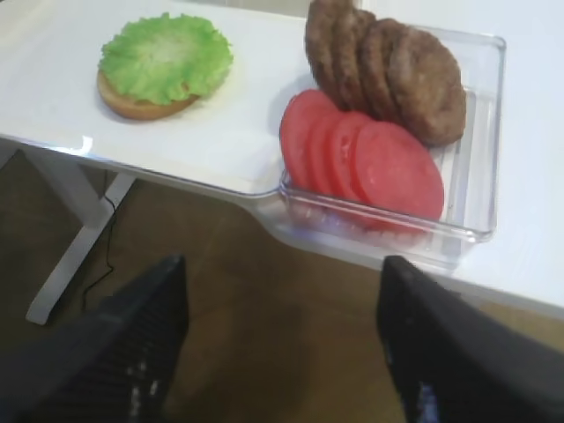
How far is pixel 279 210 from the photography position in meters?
0.316

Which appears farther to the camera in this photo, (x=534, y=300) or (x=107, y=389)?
(x=534, y=300)

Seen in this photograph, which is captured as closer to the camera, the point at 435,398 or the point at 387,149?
the point at 435,398

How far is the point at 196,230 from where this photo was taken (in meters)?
1.323

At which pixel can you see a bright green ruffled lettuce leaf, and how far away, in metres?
(165, 55), 0.396 metres

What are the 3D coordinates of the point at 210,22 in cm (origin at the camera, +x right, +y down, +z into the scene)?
(-7.2, -17.2, 42.3)

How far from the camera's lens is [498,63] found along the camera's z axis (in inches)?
13.59

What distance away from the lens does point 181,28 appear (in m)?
0.415

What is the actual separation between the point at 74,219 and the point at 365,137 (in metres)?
1.278

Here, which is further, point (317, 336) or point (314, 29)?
point (317, 336)

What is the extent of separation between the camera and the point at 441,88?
0.337 metres

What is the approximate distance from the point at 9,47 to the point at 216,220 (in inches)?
36.39

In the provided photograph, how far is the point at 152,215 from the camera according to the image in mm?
1361

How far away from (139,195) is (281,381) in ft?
2.426

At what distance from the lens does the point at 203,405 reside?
1045 millimetres

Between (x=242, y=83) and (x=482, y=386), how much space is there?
0.371m

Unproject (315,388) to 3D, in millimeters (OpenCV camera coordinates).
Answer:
(75, 465, 1058)

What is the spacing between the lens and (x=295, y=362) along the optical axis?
109.5 cm
